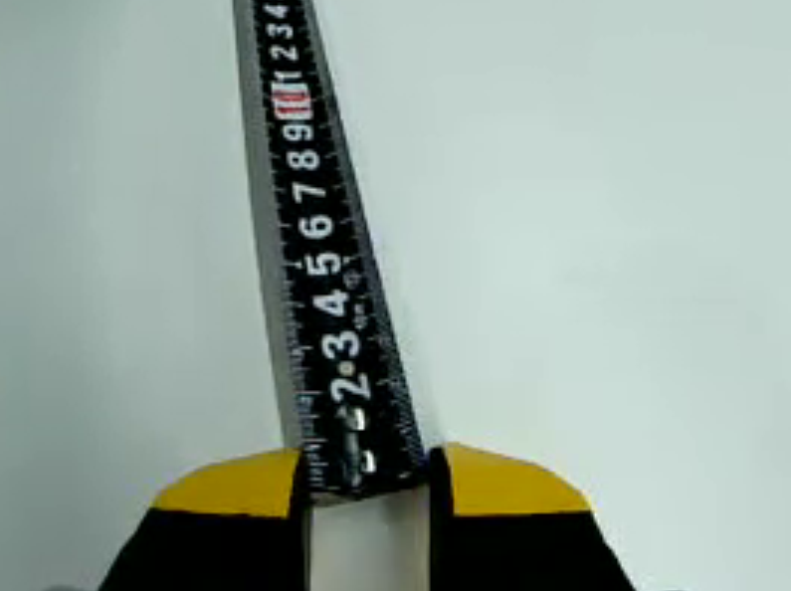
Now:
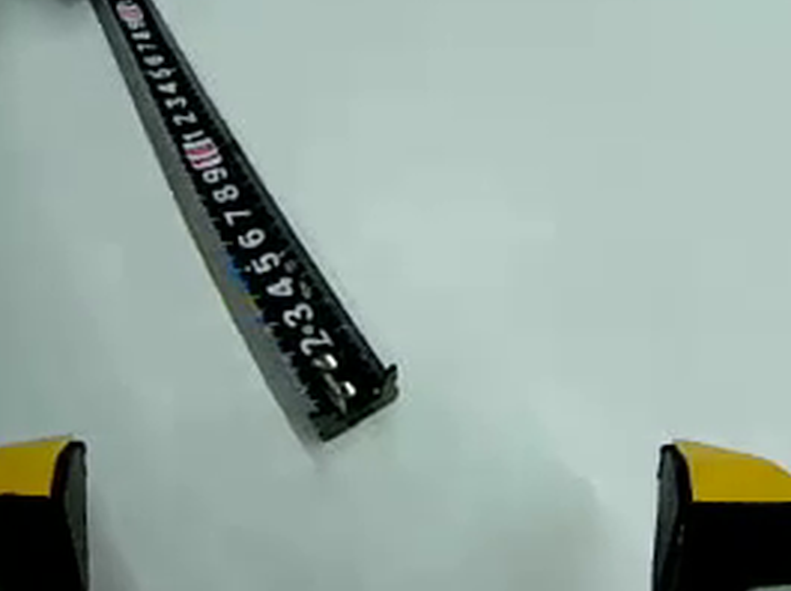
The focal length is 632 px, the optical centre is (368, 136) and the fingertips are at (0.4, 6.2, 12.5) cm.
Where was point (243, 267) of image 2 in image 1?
[293, 260]
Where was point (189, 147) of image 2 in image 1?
[278, 89]
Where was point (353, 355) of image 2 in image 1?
[390, 422]
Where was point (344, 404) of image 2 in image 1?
[357, 479]
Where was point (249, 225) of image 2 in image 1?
[318, 208]
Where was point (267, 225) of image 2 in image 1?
[339, 216]
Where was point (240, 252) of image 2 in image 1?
[296, 240]
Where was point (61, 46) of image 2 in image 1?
out of view
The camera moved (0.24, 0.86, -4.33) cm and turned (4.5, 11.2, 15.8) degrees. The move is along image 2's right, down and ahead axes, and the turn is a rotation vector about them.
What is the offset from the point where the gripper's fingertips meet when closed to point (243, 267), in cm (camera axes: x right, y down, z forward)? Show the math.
Match in image 1: (293, 260)
Lens distortion: small
Without the rotation = (293, 260) rotated by (-4.5, -11.2, -15.8) degrees = (208, 352)
Disparity in y = 352 - 267 = 85 px
Pixels from centre = 352 - 136 = 216 px
Depth = (focal length * move down - pixels from centre * move ahead) / disparity = (632 * 0.86 - 216 * (-4.33)) / 85 = (543.52 - (-935.28)) / 85 = 1478.8 / 85 = 17.4 cm
Right of the camera: about -3.6 cm
Down from the camera: about 3.7 cm
Offset = (right, down, depth) - fingertips = (-3.6, 3.7, 17.4) - (0.4, 6.2, 12.5) = (-4.0, -2.5, 4.9) cm
Between the fingers? no
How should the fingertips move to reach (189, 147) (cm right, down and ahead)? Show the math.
Match in image 1: (278, 89)
Lens distortion: too large to triangulate
Depth: about 20.9 cm
Right of the camera: about -6.1 cm
Down from the camera: about 0.4 cm
Offset = (right, down, depth) - fingertips = (-6.1, 0.4, 20.9) - (0.4, 6.2, 12.5) = (-6.5, -5.8, 8.4) cm
Between the fingers? no
